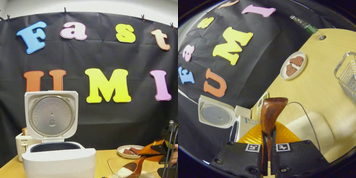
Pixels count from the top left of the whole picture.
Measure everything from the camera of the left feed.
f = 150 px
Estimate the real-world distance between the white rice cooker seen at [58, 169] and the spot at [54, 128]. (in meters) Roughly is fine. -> It comes to 0.29 m.
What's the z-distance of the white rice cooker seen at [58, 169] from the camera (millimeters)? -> The depth is 298 mm.
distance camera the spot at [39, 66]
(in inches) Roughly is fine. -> Maybe 39 in.
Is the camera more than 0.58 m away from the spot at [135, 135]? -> Yes
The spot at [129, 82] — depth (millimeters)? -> Looks like 1034 mm.
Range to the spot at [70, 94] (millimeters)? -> That's 577 mm.
